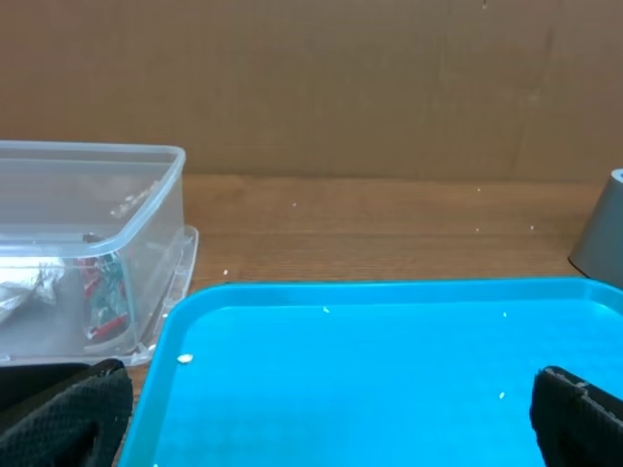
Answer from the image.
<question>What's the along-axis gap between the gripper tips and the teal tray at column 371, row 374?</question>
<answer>159 millimeters</answer>
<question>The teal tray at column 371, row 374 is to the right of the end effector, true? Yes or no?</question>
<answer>Yes</answer>
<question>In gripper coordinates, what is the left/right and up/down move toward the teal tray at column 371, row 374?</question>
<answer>Right: 28 millimeters and down: 153 millimeters</answer>
